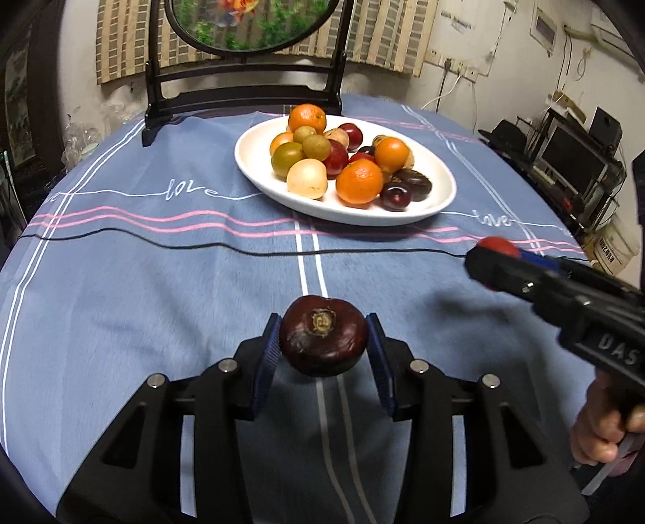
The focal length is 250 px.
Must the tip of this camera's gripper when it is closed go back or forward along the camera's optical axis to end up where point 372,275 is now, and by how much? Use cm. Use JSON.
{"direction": "forward", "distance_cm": 5.7}

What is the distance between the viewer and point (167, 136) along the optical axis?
313 millimetres

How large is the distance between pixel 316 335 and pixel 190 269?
11.5 cm

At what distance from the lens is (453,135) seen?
1.507 feet

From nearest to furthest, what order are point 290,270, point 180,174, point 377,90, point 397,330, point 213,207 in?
point 397,330 → point 290,270 → point 213,207 → point 180,174 → point 377,90

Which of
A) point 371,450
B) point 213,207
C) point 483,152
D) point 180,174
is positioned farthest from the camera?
point 483,152

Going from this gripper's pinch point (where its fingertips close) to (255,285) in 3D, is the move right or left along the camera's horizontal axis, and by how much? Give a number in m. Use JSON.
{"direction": "left", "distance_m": 0.046}

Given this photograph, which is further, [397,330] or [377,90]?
[377,90]

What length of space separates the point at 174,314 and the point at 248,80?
106.3cm

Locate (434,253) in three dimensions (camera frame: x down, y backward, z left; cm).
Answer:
(-0.2, -21.2, -10.3)

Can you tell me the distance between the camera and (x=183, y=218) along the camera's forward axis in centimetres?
19.4

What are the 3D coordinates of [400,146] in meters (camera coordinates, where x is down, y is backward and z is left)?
(-0.114, -0.235, -0.083)

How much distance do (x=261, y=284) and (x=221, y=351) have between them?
0.182 feet

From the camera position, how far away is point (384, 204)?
22.8cm

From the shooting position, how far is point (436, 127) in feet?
1.525

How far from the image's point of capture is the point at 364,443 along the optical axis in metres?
0.106

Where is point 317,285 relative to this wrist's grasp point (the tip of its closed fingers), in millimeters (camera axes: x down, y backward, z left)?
(-13, -45, 4)

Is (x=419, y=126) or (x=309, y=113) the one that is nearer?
(x=309, y=113)

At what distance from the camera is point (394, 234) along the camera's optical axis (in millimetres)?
221

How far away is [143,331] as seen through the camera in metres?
0.122

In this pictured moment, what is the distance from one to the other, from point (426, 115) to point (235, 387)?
0.681 metres

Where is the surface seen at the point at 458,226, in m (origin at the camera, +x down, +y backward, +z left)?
(-0.032, -0.245, -0.151)

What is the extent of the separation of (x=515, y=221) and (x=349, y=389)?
325 mm

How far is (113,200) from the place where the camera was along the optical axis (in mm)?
192

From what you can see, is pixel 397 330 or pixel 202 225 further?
pixel 202 225

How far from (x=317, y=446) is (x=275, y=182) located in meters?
0.227

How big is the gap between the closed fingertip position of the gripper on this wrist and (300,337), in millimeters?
29
